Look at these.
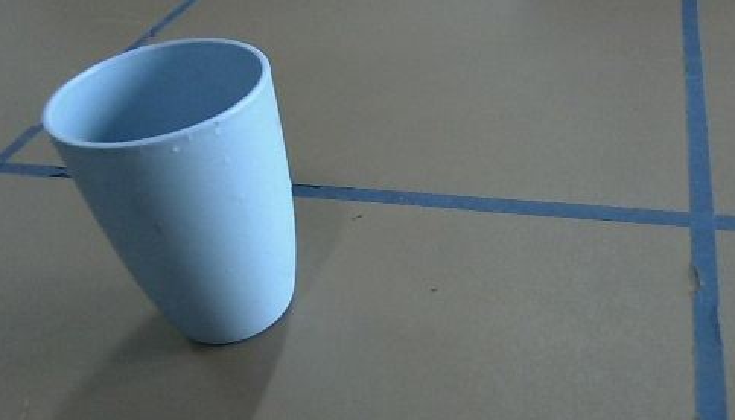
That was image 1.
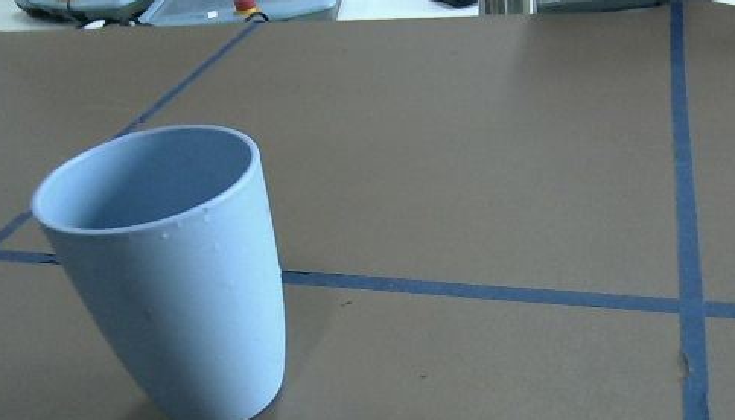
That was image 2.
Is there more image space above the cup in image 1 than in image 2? No.
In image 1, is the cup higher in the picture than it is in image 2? Yes.
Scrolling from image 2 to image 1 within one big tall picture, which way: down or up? Down.
